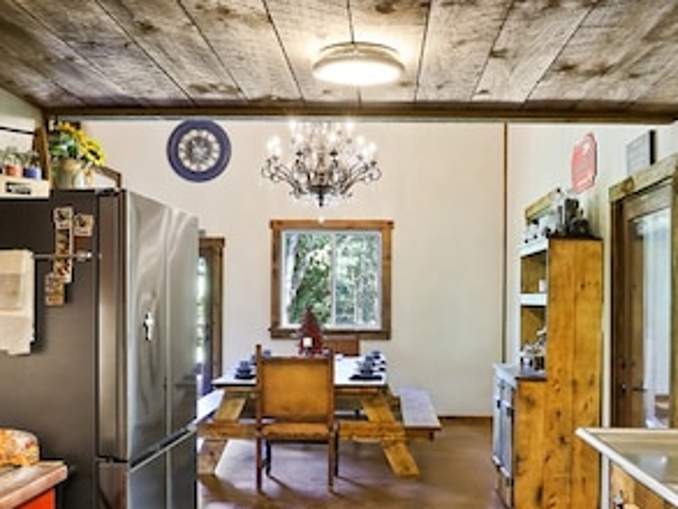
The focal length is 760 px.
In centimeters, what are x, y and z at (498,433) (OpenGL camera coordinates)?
(114, -128, -523)

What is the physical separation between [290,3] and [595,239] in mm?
2940

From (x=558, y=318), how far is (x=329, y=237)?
4.13 metres

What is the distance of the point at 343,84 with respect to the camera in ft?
9.72

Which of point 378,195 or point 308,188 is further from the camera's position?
point 378,195

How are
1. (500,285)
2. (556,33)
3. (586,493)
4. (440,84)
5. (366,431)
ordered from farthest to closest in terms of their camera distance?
1. (500,285)
2. (366,431)
3. (586,493)
4. (440,84)
5. (556,33)

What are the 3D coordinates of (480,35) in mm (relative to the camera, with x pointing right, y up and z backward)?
(455, 691, -2441)

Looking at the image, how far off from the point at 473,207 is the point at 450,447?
2.79 m

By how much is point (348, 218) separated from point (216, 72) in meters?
5.37

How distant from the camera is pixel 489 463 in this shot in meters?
5.98

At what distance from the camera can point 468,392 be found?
809cm

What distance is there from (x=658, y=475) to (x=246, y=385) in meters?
3.98

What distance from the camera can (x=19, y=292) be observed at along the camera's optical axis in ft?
8.35

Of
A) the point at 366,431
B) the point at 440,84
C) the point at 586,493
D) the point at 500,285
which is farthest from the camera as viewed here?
the point at 500,285

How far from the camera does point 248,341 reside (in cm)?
820

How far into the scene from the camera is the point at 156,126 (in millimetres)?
8395

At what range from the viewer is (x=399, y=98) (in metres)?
3.18

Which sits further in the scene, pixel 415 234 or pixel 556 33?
pixel 415 234

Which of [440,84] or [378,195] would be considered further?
[378,195]

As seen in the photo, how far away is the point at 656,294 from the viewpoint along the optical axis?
3.76 metres

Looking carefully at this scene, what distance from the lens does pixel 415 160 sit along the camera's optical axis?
326 inches

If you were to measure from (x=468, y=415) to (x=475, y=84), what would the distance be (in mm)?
5731

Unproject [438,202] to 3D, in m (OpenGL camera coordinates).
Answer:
(1.10, 0.55, -8.23)
